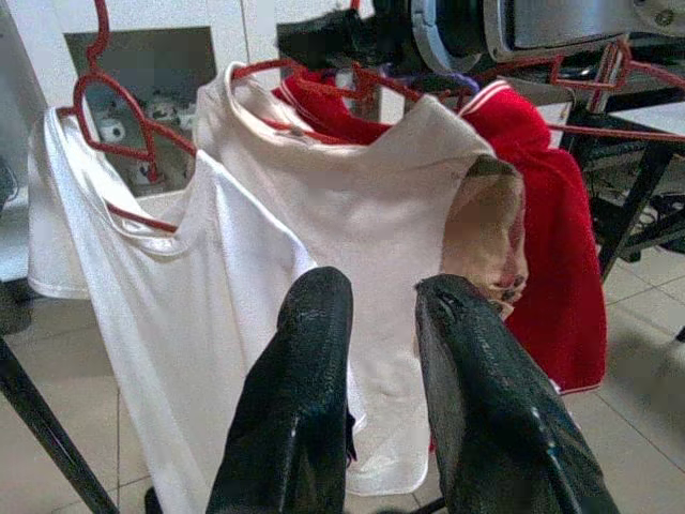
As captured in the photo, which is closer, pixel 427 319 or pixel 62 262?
pixel 427 319

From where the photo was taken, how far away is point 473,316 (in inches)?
2.90

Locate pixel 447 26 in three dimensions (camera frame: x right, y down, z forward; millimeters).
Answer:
(55, -124, 235)

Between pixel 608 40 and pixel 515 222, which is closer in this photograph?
pixel 608 40

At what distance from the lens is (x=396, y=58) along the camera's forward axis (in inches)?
10.27

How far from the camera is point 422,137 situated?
0.342m

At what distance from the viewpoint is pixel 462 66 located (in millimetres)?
252

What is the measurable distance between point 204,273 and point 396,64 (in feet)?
0.703

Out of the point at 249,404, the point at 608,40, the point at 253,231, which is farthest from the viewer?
the point at 253,231

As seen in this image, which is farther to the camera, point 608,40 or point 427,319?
point 608,40

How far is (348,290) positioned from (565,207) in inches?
14.27

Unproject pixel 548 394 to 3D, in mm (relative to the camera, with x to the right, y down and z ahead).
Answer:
(29, 20, 62)

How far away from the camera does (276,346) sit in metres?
0.072

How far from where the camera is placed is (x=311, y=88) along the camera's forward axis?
386 millimetres

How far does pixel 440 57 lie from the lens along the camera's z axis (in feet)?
0.796

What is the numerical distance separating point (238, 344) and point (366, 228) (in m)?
0.147

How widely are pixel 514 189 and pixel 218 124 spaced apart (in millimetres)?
272

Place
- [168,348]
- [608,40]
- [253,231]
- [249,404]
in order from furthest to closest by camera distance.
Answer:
[168,348] > [253,231] > [608,40] > [249,404]

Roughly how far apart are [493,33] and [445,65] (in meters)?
0.032

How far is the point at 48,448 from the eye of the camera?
0.413m

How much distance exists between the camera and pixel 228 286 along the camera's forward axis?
0.335 metres

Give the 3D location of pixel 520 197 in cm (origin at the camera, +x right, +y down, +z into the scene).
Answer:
(13.2, -4.5, 33.0)

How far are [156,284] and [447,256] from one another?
9.97 inches
